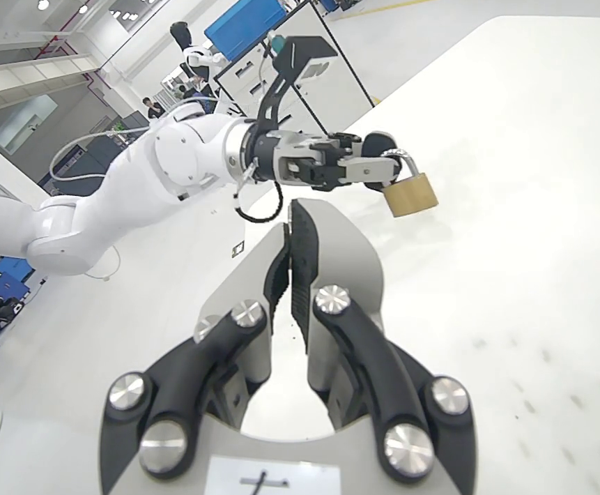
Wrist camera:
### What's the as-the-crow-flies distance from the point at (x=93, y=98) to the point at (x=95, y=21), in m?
About 1.465 metres, straight-line.

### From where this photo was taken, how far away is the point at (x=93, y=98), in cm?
Roughly 542.8 centimetres from the viewpoint.

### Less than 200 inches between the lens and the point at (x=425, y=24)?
yes

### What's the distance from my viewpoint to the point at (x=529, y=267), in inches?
Maybe 10.2 inches.

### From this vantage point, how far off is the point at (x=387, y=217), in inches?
About 15.8 inches.

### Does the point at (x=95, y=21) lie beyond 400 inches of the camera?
no

